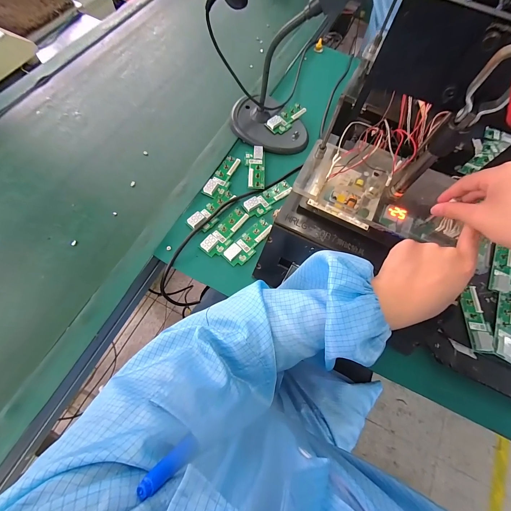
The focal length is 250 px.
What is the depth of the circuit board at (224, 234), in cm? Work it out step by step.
Opposite edges: (245, 212), (205, 253)
Physical span ≈ 9.6 cm
Span in pixels = √((245 - 205)² + (253 - 212)²) = 57 px
Distance = focal length · physical span / span in pixels = 250 · 9.6 / 57 = 42.1 cm
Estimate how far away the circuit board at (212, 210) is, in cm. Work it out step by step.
Opposite edges: (192, 229), (234, 194)
Physical span ≈ 9.4 cm
Span in pixels = √((234 - 192)² + (229 - 194)²) = 55 px
Distance = focal length · physical span / span in pixels = 250 · 9.4 / 55 = 42.7 cm
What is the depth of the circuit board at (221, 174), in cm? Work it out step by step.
Opposite edges: (237, 158), (208, 196)
Physical span ≈ 9.0 cm
Span in pixels = √((237 - 208)² + (196 - 158)²) = 48 px
Distance = focal length · physical span / span in pixels = 250 · 9.0 / 48 = 46.9 cm
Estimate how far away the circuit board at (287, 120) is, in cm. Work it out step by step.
Opposite edges: (271, 132), (304, 107)
Physical span ≈ 8.5 cm
Span in pixels = √((304 - 271)² + (132 - 107)²) = 41 px
Distance = focal length · physical span / span in pixels = 250 · 8.5 / 41 = 51.8 cm
